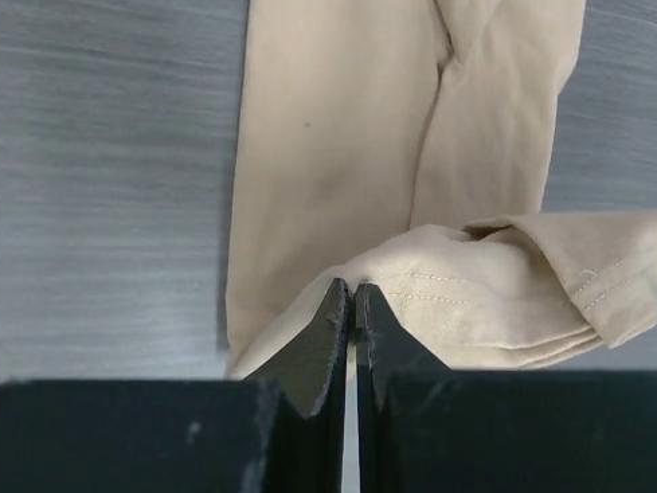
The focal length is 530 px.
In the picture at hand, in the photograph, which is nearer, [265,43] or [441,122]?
[265,43]

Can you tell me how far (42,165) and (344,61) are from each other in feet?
0.550

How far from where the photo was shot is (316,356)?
9.2 centimetres

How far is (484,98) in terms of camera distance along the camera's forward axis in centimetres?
32.7

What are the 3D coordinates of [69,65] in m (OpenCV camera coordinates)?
(-0.128, -0.090, 0.265)

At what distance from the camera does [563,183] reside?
36.2cm

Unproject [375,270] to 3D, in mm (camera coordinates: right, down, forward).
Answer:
(15, 8, 168)

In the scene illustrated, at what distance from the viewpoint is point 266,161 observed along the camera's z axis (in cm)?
29.9

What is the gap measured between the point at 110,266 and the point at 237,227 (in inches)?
2.70

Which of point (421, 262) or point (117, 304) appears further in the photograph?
point (117, 304)

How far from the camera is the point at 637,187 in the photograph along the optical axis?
38.3 centimetres

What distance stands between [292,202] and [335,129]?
4.9cm

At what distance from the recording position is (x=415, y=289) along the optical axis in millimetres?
179

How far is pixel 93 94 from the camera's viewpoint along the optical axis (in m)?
0.271

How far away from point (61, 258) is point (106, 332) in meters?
0.046

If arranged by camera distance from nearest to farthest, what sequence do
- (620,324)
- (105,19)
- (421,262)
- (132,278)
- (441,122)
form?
1. (421,262)
2. (620,324)
3. (105,19)
4. (132,278)
5. (441,122)

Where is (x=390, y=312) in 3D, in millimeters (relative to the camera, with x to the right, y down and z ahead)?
(14, 15, 117)

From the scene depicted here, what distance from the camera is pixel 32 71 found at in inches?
10.30

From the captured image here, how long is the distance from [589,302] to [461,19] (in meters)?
0.184

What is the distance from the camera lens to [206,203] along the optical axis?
0.970 ft

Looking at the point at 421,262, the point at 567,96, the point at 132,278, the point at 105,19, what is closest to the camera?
the point at 421,262

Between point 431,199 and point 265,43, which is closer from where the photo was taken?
point 265,43

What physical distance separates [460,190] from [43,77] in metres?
0.240
